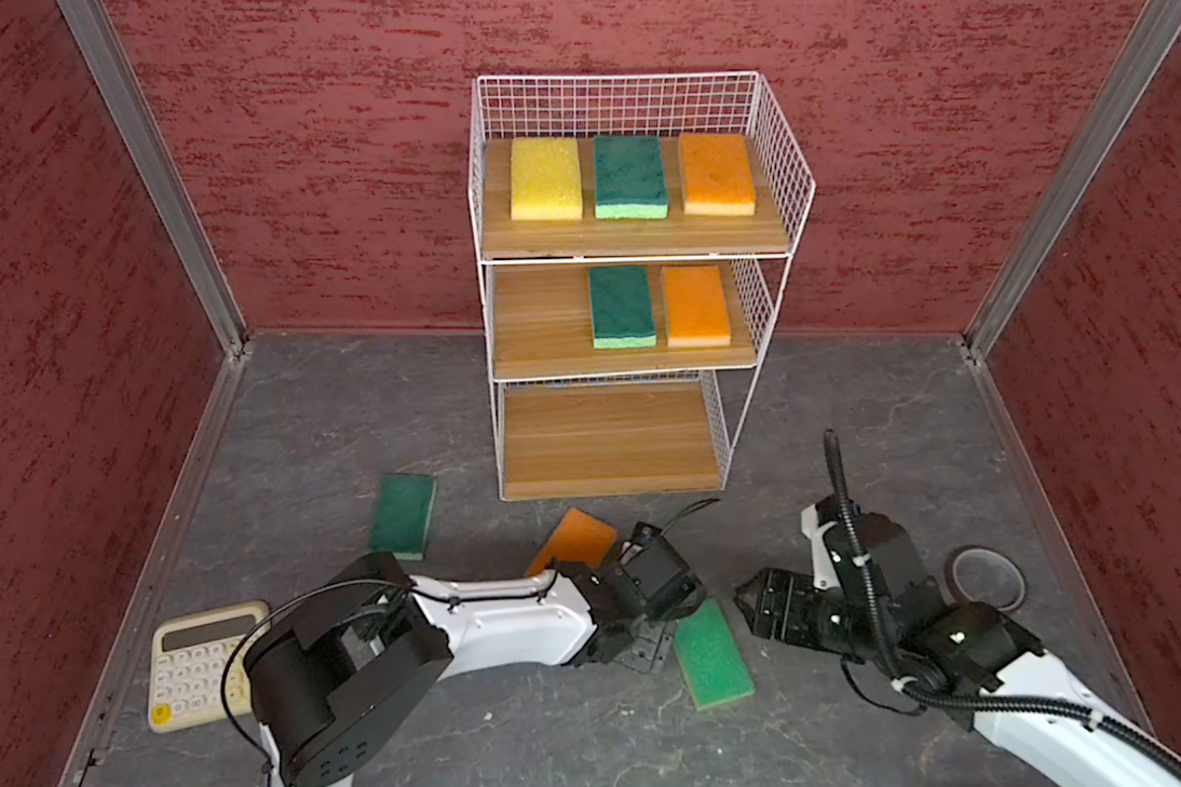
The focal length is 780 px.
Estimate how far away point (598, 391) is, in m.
1.157
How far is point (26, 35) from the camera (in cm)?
80.5
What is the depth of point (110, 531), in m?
0.961
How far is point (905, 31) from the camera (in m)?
0.890
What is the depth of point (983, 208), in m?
1.086
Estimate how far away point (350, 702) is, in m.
0.475
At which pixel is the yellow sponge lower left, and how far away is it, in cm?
(545, 171), 77.9 cm
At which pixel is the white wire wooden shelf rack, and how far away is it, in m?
(639, 233), 0.751 m
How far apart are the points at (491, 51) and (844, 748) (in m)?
0.879
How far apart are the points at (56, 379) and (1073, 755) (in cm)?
98.6
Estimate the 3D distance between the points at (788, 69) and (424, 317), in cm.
64.5
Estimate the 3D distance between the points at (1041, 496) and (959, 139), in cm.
51.2
